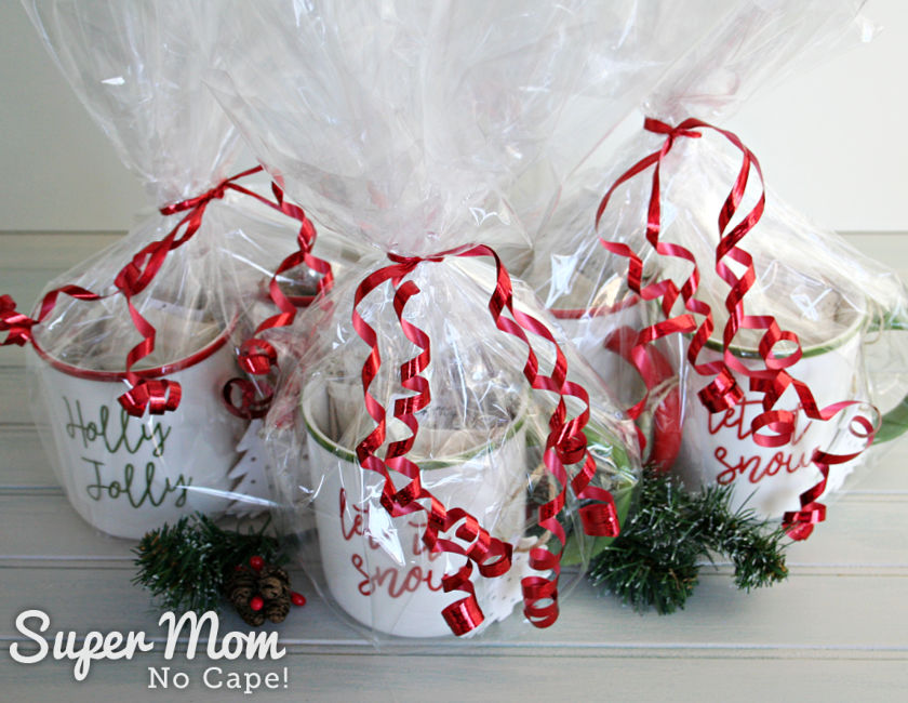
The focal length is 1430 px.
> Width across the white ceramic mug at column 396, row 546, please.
about 0.083 m
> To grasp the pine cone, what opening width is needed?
about 0.026 m
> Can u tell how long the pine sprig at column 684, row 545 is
about 0.081 m
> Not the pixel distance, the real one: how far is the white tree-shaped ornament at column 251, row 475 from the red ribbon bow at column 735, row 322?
about 0.220 m
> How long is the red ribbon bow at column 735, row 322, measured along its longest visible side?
about 0.183 m
